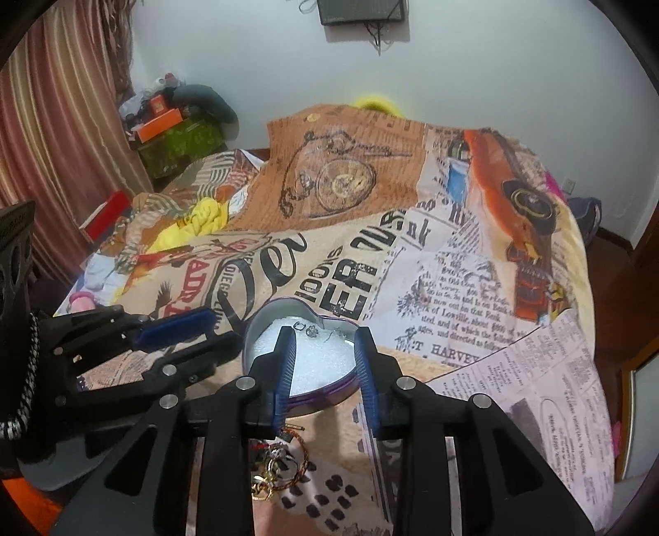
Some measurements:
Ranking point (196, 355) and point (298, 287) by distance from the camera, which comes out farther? point (298, 287)
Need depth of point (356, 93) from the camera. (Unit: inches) 42.6 in
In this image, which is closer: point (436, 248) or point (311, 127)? point (436, 248)
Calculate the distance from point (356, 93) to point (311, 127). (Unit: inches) 32.9 in
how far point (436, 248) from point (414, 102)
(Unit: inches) 44.3 in
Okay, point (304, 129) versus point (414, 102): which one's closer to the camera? point (304, 129)
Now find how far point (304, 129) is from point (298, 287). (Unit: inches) 17.2 in
